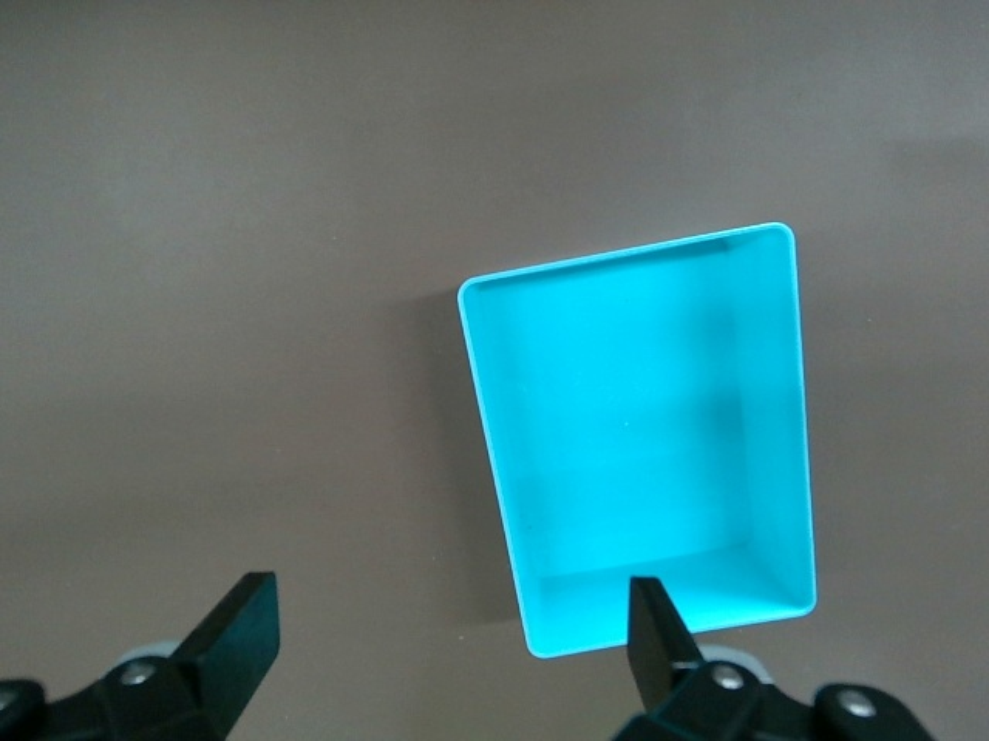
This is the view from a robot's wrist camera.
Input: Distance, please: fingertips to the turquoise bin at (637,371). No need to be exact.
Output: 41 centimeters.
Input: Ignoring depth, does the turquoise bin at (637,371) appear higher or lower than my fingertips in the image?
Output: Higher.
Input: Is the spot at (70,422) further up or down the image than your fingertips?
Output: Up.
